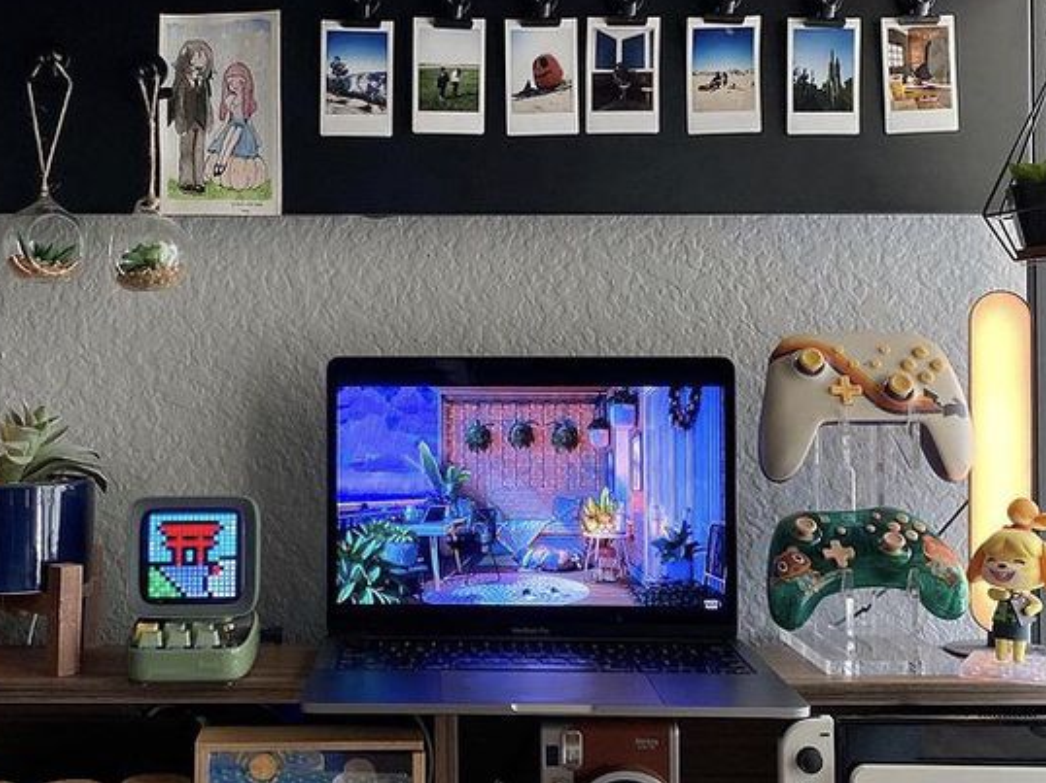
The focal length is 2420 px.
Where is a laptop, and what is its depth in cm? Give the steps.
Pixel: (537, 541)
Opposite edges: (327, 510), (735, 568)
Apparent size = √((735 - 327)² + (568 - 510)²) = 412 px
Real size ≈ 28.1 cm
Distance from the camera = focal length · real size / apparent size = 2420 · 28.1 / 412 = 165.1 cm
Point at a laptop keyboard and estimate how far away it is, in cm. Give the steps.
Pixel: (551, 655)
Opposite edges: (341, 655), (749, 663)
Apparent size = √((749 - 341)² + (663 - 655)²) = 408 px
Real size ≈ 27.0 cm
Distance from the camera = focal length · real size / apparent size = 2420 · 27.0 / 408 = 160.1 cm
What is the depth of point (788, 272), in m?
1.735
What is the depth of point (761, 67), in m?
1.710
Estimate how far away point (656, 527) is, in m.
1.648
